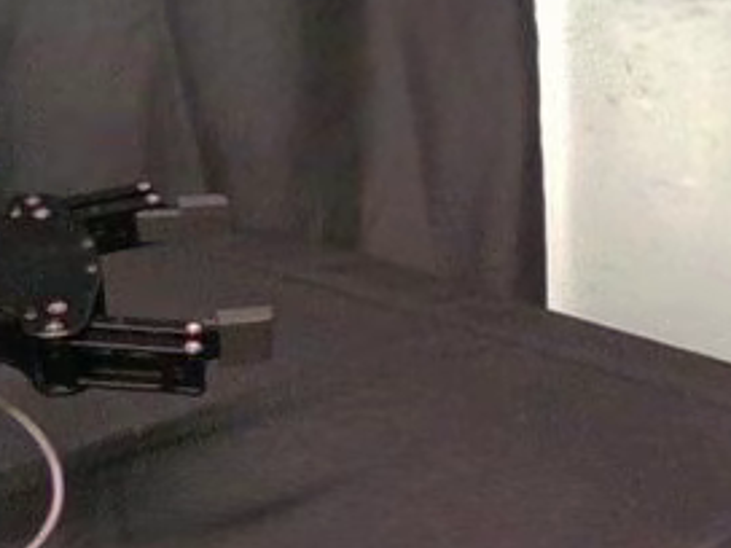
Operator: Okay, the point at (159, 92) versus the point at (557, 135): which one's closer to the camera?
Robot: point at (159, 92)
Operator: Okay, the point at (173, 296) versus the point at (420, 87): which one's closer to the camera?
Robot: point at (173, 296)
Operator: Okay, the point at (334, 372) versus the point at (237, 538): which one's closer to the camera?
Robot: point at (237, 538)
